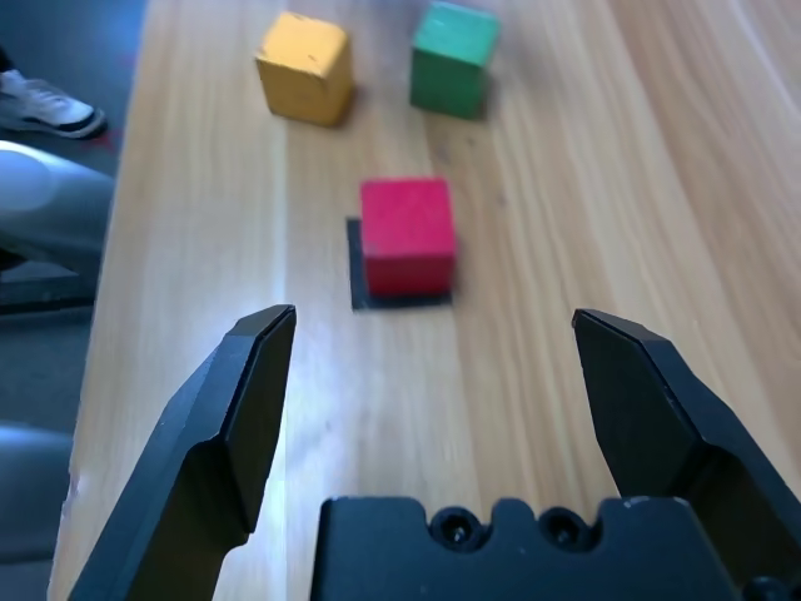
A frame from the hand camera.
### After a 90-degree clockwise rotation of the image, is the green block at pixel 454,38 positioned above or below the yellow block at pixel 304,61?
below

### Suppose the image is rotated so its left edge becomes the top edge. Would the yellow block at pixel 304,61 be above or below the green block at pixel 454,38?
above

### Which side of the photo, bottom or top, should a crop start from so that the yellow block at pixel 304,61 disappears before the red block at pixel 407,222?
top

